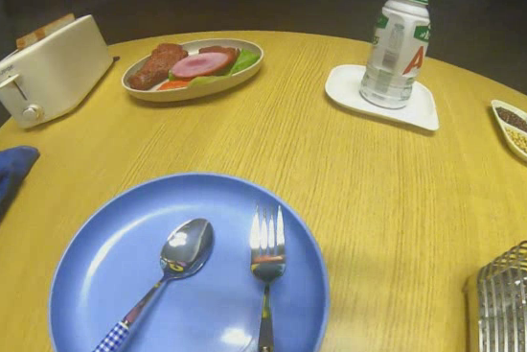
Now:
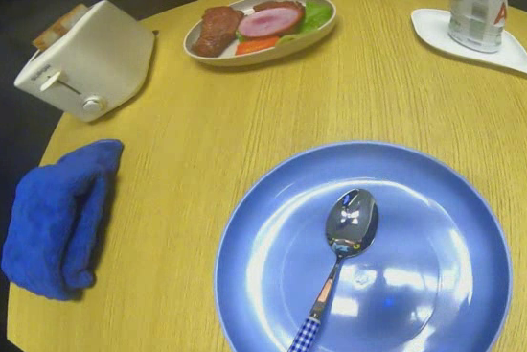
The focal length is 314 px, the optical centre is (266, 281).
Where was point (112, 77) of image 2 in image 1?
[56, 90]
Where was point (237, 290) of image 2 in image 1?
[69, 291]
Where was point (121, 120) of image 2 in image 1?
[48, 133]
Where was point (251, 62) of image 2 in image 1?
[166, 99]
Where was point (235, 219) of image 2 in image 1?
[87, 226]
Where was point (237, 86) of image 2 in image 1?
[145, 120]
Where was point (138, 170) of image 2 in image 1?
[41, 179]
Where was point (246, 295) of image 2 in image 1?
[76, 297]
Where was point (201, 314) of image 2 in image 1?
[43, 313]
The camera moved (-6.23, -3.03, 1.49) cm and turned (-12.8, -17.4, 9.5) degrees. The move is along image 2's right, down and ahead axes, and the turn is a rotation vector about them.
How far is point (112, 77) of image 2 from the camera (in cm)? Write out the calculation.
Match in image 1: (56, 90)
Lens distortion: too large to triangulate
Depth ~ 29.1 cm
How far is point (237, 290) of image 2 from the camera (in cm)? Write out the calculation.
Match in image 1: (69, 291)
Lens distortion: too large to triangulate
Depth ~ 23.6 cm
